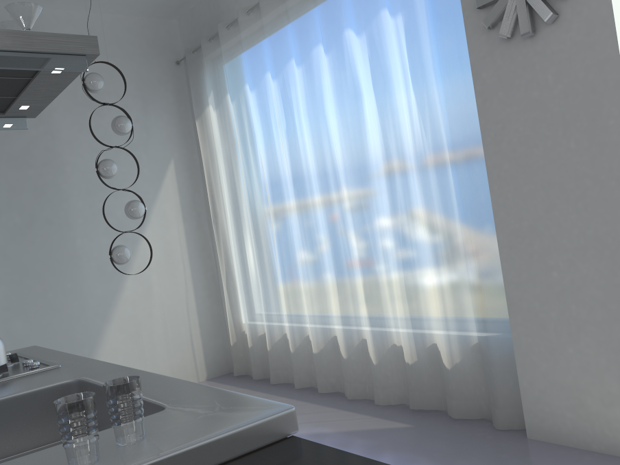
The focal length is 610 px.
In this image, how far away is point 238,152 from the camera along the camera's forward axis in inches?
210

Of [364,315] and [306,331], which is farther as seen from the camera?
[306,331]

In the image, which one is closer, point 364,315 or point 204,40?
point 364,315

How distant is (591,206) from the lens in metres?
2.82

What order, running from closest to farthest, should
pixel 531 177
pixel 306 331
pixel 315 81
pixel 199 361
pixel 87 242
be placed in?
pixel 531 177
pixel 315 81
pixel 306 331
pixel 87 242
pixel 199 361

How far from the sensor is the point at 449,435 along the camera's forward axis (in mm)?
3437

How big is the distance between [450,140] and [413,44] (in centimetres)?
63

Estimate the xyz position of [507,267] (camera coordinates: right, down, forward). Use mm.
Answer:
(1033, 182, 3206)

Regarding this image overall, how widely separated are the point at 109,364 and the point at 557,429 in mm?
2252

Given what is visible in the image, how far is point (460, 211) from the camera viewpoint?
3510 millimetres

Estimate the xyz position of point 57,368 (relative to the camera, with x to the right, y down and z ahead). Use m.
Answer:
(-0.91, 0.49, 2.18)

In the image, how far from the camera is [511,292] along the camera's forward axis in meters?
3.21

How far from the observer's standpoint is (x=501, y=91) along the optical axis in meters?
3.11

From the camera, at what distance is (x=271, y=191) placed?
4874 millimetres

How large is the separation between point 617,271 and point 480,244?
2.49 feet

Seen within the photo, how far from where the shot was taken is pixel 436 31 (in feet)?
11.3

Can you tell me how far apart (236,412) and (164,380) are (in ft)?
1.64

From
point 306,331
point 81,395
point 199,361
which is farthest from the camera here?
point 199,361

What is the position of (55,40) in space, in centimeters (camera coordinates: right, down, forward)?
(-91, -69, 216)

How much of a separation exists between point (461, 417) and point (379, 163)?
164 centimetres

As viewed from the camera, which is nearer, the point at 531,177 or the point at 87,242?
the point at 531,177

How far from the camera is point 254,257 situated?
531 centimetres

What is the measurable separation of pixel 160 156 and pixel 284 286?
6.11 feet
